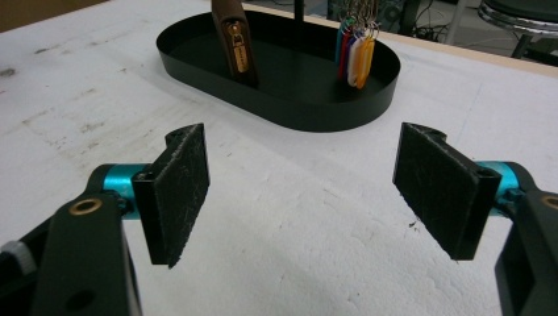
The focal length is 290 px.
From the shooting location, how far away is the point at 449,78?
30.3 cm

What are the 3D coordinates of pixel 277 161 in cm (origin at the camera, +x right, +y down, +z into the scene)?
(-0.1, 0.3, 22.8)

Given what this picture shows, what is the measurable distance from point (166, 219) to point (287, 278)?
0.354ft

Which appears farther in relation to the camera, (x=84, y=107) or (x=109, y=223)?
(x=84, y=107)

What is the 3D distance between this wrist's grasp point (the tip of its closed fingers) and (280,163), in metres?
0.113

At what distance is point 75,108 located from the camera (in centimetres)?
29.9

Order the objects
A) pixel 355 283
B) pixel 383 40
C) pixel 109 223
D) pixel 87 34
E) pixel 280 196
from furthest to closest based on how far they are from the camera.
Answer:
pixel 87 34 → pixel 383 40 → pixel 280 196 → pixel 355 283 → pixel 109 223

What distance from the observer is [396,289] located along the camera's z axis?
0.154 m

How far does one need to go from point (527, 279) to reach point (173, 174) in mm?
87

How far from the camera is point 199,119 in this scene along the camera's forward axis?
27.3 centimetres

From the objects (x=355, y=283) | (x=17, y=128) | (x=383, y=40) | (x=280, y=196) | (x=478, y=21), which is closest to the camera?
(x=355, y=283)

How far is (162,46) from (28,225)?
0.246 m

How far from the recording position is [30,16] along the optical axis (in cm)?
143.4

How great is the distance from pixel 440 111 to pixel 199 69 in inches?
9.21

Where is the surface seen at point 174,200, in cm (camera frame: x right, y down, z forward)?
(-2.9, 1.2, 7.8)

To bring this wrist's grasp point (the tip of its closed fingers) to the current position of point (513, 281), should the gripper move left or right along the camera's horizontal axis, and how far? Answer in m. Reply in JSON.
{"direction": "right", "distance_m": 0.046}

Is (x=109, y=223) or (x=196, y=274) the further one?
(x=196, y=274)

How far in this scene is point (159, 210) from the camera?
7.1 centimetres

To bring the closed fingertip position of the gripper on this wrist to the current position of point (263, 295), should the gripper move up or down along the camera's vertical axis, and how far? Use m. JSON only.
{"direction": "down", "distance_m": 0.069}

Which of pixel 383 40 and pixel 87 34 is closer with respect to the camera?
pixel 383 40

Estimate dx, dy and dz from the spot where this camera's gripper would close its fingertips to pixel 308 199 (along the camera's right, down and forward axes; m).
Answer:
(0.012, 0.023, 0.088)

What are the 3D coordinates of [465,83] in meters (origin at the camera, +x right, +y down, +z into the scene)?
(0.194, -0.077, 0.295)

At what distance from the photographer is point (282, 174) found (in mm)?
218

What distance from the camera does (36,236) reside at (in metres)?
0.065

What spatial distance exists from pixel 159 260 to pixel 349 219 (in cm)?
13.7

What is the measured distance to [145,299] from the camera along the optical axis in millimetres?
157

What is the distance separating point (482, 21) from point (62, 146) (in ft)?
7.908
